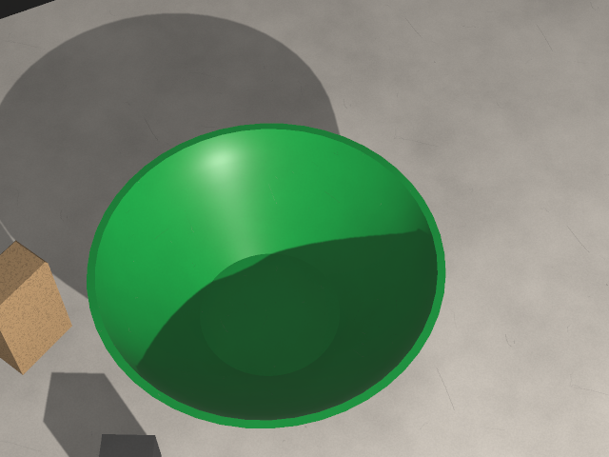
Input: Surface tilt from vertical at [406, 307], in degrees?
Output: 41°
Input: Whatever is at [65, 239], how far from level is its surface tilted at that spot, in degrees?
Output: 0°
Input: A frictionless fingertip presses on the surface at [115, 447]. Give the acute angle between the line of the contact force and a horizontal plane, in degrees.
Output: 90°
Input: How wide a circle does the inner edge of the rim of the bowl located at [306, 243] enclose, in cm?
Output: 16.1 centimeters
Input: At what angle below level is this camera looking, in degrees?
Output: 56°
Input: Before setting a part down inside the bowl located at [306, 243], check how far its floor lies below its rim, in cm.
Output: 4.9 centimeters
